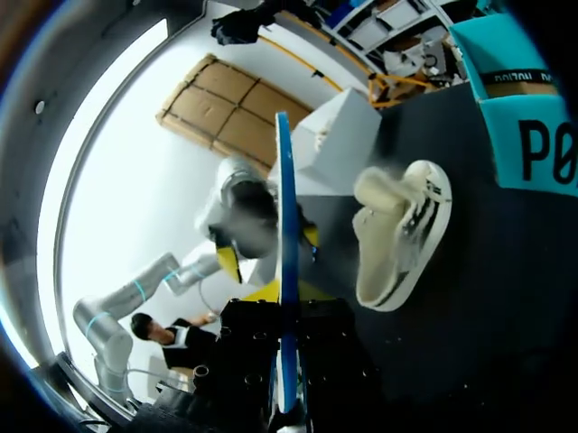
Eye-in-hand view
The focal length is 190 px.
Query: Please report the distance between the lens and the shoe at [398, 234]. Tell me briefly.
Result: 0.20 metres from the camera.
Query: So how far away from us is the insole at [286, 225] in this picture? Tell me briefly.
Result: Somewhere near 0.10 metres.
Query: The point at [201, 302] is how far from the camera? Tell me briefly.
Result: Roughly 1.47 metres.
Query: What's the distance between the insole at [286, 225] and the point at [381, 88]? Tell me briefly.
Result: Estimated: 2.39 metres.
